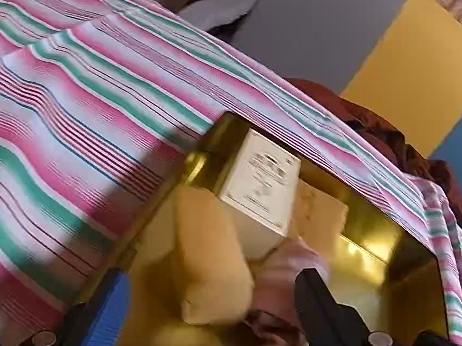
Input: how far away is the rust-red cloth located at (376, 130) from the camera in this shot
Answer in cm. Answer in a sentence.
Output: The estimated depth of the rust-red cloth located at (376, 130) from the camera is 69.2 centimeters.
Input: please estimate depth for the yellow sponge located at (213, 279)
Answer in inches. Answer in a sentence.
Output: In camera coordinates, the yellow sponge located at (213, 279) has a depth of 6.5 inches.
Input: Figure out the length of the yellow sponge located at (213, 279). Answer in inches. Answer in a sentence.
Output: The longest side of the yellow sponge located at (213, 279) is approximately 3.1 inches.
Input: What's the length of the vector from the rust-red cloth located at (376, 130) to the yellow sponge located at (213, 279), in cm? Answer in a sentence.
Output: The real-world distance between the rust-red cloth located at (376, 130) and the yellow sponge located at (213, 279) is approximately 67.2 centimeters.
